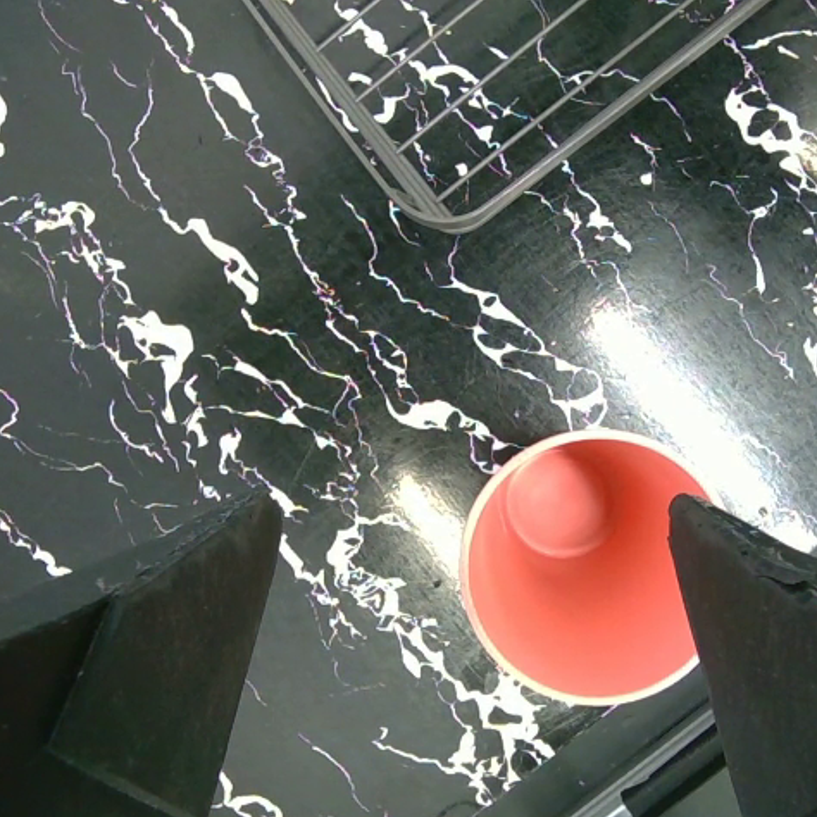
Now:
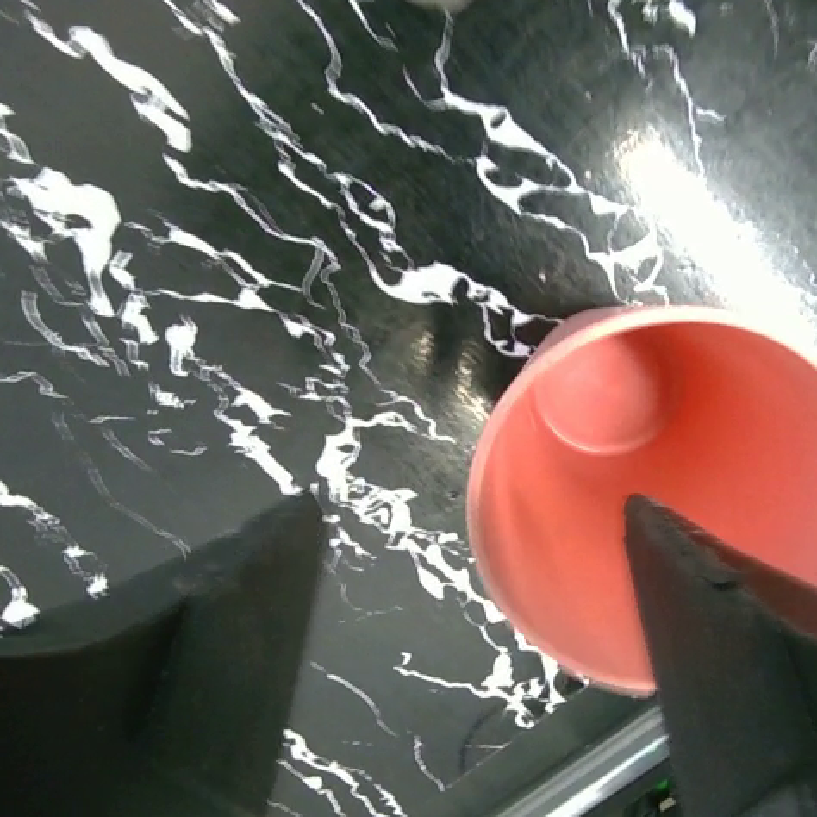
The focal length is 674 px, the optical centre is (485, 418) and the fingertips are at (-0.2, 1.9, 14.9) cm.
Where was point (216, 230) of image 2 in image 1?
[270, 363]
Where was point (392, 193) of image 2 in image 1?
[407, 346]
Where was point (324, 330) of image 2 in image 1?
[345, 444]
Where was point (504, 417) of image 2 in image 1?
[480, 515]
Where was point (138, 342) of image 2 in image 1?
[194, 445]
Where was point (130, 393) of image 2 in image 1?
[178, 486]
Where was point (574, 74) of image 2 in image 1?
[546, 275]
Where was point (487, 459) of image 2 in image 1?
[467, 549]
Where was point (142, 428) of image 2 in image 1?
[181, 515]
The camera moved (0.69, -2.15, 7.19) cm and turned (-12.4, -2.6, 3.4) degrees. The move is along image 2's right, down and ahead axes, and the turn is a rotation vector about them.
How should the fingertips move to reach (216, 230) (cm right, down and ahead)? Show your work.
Match in image 1: (270, 363)
Lens distortion: small
Without the rotation = (270, 363) rotated by (12.4, 2.6, -3.4) degrees = (288, 226)
Shift in x = 288 - 216 = 72 px
Pixels from centre = 288 - 485 = -197 px
Depth = (focal length * move right - pixels from centre * move ahead) / shift = (674 * 0.69 - (-197) * 7.19) / 72 = (465.06 - (-1416.43)) / 72 = 1881.49 / 72 = 26.1 cm
Right of the camera = (x - centre x) * depth / focal length = (216 - 485) * 26.1 / 674 = -10.4 cm
Down from the camera = (y - centre y) * depth / focal length = (230 - 418) * 26.1 / 674 = -7.3 cm
Offset = (right, down, depth) - fingertips = (-10.4, -7.3, 26.1) - (-0.2, 1.9, 14.9) = (-10.2, -9.2, 11.2) cm
Would closing now pinch that exact spot? no
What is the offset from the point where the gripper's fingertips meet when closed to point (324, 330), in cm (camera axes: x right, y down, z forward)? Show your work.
Match in image 1: (345, 444)
Lens distortion: small
Without the rotation = (345, 444) rotated by (12.4, 2.6, -3.4) degrees = (372, 305)
Shift in x = 372 - 324 = 48 px
Pixels from centre = 372 - 485 = -113 px
Depth = (focal length * move right - pixels from centre * move ahead) / shift = (674 * 0.69 - (-113) * 7.19) / 48 = (465.06 - (-812.47)) / 48 = 1277.53 / 48 = 26.6 cm
Right of the camera = (x - centre x) * depth / focal length = (324 - 485) * 26.6 / 674 = -6.4 cm
Down from the camera = (y - centre y) * depth / focal length = (330 - 418) * 26.6 / 674 = -3.5 cm
Offset = (right, down, depth) - fingertips = (-6.4, -3.5, 26.6) - (-0.2, 1.9, 14.9) = (-6.2, -5.4, 11.7) cm
Would closing now pinch that exact spot? no
